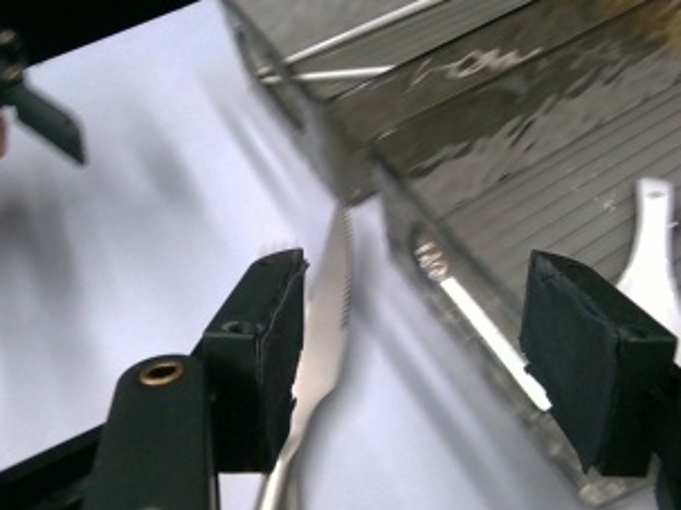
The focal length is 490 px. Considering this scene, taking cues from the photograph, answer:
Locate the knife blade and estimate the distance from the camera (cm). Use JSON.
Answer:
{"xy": [324, 317], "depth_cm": 22.7}

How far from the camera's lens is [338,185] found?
26.3 centimetres

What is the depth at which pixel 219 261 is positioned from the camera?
0.897 ft

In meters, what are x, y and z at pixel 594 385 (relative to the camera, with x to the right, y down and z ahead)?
(0.039, 0.020, 0.073)

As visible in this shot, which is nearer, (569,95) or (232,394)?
(232,394)

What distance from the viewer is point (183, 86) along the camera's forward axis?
37.5cm

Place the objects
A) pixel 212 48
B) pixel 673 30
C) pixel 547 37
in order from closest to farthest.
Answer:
pixel 547 37
pixel 673 30
pixel 212 48

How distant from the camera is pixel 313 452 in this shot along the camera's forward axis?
20.7 cm

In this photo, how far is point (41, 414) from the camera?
241 mm

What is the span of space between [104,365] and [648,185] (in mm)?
288

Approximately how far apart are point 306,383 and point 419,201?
0.316 ft

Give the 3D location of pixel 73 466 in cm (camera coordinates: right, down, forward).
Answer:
(-3.5, 2.8, 6.6)

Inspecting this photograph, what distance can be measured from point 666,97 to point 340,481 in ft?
0.949

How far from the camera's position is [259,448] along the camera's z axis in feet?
0.244

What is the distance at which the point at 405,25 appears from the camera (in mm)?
369

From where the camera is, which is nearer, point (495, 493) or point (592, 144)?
point (495, 493)

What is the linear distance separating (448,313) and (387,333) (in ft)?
0.118

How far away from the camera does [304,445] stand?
0.209 metres
